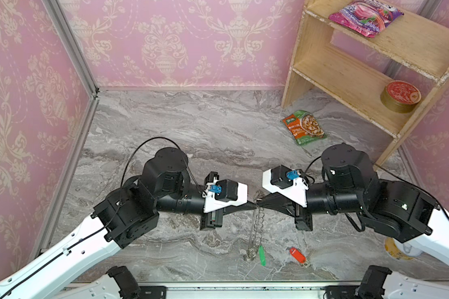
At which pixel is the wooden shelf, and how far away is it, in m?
(358, 51), 1.080 m
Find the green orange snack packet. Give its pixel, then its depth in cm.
(302, 126), 109.5 cm
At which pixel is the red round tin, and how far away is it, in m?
(399, 97), 0.863 m
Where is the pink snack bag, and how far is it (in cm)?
(366, 16), 76.3 cm
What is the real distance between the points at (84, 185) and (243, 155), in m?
0.527
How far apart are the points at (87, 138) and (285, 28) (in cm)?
81.2
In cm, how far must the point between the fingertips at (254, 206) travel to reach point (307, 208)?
10.3
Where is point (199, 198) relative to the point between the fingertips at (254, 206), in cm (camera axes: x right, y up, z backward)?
-10.3, 3.0, 5.0
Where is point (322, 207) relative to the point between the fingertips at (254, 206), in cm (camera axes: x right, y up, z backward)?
11.5, 1.6, 5.9
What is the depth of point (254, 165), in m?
1.007
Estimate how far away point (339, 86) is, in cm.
94.9
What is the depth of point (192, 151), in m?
1.043
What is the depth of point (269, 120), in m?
1.134
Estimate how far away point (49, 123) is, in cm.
97.4
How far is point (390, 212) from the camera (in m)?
0.448
